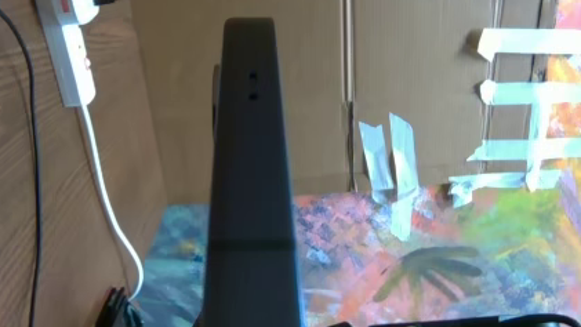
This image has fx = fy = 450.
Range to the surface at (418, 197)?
112cm or so.
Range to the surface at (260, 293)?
7cm or so.
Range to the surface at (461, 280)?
123cm or so.
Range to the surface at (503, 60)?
99cm or so.
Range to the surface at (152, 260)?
112cm or so.
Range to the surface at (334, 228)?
114cm or so.
